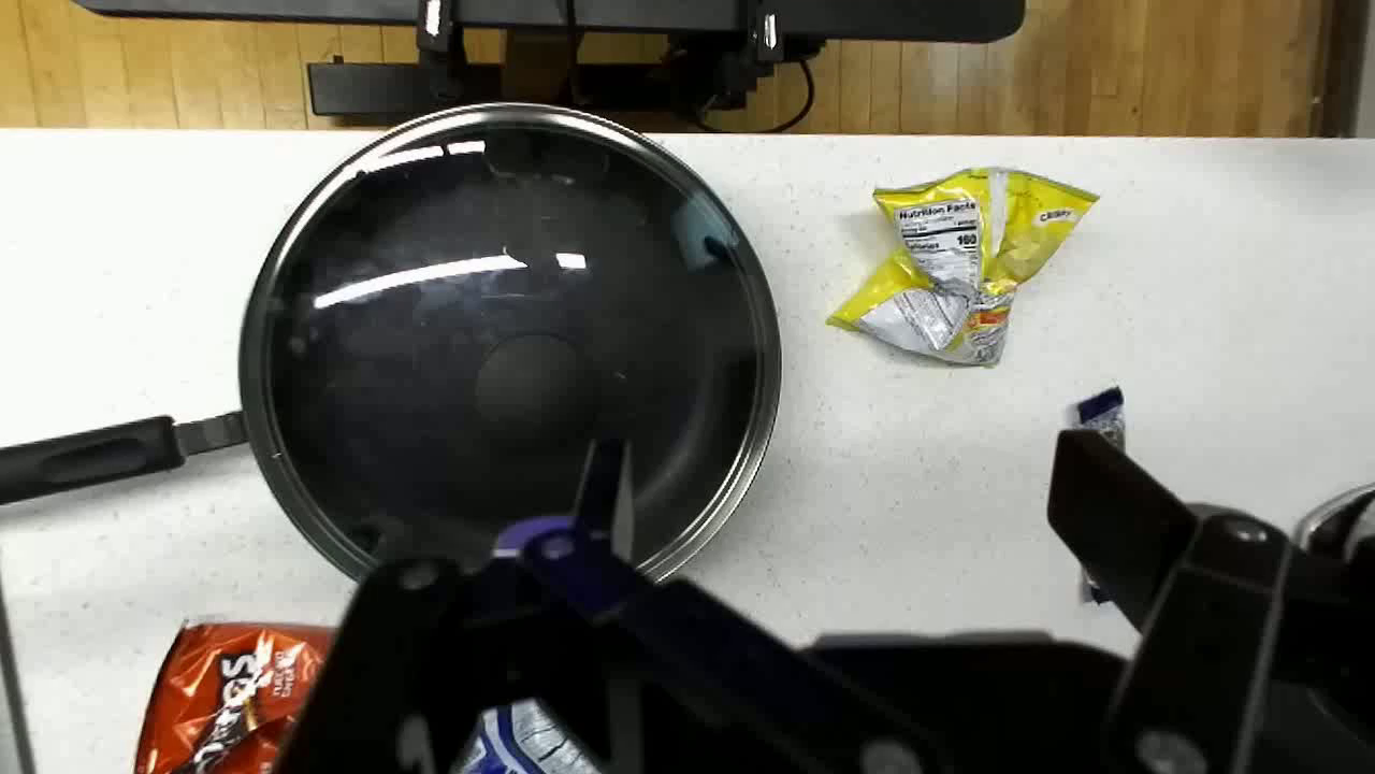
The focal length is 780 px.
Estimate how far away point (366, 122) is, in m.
1.206
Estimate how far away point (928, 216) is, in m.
0.457
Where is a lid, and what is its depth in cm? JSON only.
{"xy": [431, 345], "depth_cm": 45.7}
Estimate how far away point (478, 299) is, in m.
0.460
